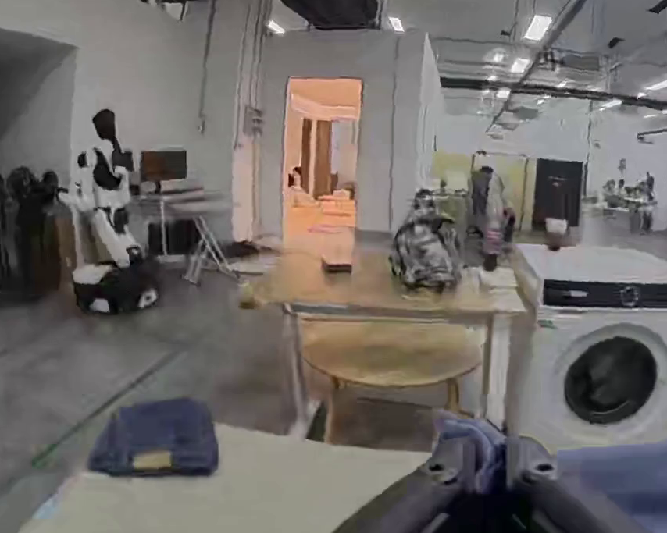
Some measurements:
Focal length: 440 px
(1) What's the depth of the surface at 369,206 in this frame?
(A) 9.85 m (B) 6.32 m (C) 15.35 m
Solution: B
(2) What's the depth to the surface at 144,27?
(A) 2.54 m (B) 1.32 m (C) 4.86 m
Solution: C
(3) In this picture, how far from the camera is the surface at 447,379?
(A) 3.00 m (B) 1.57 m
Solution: B
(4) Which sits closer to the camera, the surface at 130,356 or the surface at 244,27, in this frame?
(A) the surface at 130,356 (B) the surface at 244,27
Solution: A
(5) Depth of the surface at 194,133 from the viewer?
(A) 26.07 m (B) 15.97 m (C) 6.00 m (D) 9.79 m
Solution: C
